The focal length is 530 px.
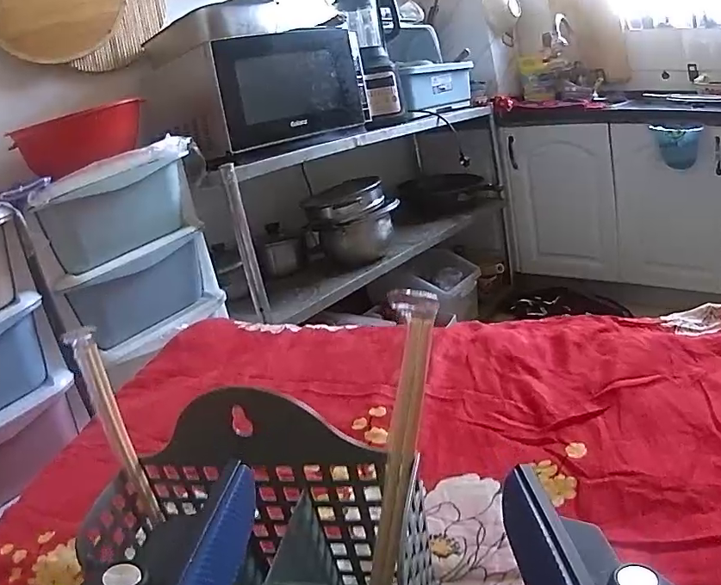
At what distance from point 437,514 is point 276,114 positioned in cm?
99.3

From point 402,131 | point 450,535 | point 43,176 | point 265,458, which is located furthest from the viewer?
point 402,131

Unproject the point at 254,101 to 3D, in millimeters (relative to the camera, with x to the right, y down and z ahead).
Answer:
(-231, -420, 1087)

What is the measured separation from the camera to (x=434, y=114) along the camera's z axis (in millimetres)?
1580

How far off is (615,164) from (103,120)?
5.076 ft

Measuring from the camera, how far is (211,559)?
8.5 centimetres

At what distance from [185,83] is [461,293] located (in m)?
1.035

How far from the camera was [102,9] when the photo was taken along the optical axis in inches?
42.54

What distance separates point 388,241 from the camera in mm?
1454

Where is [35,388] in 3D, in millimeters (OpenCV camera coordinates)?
(-603, 162, 836)

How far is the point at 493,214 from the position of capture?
6.419 feet

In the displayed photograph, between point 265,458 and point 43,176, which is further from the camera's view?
point 43,176

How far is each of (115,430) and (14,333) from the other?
2.278 ft

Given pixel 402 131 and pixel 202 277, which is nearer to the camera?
pixel 202 277

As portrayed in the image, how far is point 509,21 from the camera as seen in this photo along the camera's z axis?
6.683 feet

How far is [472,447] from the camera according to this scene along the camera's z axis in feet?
1.337

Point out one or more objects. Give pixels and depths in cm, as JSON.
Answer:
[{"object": "dark perforated utensil basket", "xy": [332, 553], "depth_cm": 27.8}, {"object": "table", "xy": [686, 432], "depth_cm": 34.9}, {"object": "microwave", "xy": [286, 89], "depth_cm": 113.9}]

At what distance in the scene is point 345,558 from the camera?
27.8 cm
